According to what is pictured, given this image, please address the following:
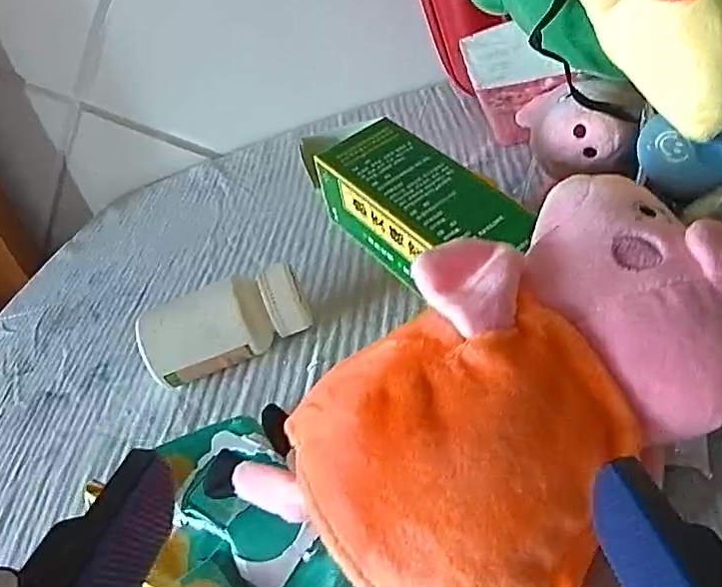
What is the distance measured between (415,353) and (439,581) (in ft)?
0.24

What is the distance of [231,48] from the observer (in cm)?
64.3

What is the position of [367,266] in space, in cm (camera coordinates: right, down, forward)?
(0.5, -1.9, 42.2)

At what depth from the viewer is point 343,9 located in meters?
0.62

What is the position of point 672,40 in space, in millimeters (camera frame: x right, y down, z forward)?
(137, -113, 231)

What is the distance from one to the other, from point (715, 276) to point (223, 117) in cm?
61.5

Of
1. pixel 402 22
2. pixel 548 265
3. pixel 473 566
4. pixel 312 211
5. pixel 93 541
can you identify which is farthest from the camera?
pixel 402 22

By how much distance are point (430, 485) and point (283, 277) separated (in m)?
0.21

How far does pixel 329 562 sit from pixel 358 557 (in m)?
0.06

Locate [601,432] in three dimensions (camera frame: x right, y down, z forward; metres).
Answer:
(0.074, 0.043, 0.176)

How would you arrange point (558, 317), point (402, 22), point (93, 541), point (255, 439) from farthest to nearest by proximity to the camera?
point (402, 22)
point (255, 439)
point (558, 317)
point (93, 541)

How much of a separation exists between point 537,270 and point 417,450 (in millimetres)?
82

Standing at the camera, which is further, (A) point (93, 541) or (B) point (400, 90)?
(B) point (400, 90)

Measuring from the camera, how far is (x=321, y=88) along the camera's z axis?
67.9 centimetres

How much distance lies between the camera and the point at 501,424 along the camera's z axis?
172mm

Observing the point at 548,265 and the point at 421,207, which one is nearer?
the point at 548,265

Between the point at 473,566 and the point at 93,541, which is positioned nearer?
the point at 93,541

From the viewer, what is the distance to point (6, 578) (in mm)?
73

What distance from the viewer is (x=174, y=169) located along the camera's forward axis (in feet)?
2.38

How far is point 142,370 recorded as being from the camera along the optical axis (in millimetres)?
414

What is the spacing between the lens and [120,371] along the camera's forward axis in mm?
422

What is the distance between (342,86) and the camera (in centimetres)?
67.9

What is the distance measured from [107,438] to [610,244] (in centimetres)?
32.1
